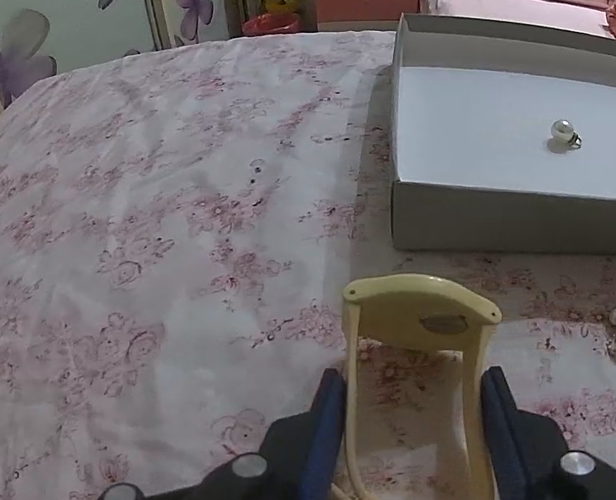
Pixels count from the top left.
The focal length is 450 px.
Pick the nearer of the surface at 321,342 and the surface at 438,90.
surface at 321,342

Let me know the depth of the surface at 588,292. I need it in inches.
6.0

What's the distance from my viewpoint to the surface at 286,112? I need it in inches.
10.7

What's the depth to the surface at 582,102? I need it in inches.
9.9

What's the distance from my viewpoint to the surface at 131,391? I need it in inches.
6.0

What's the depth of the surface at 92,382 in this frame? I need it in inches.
6.2

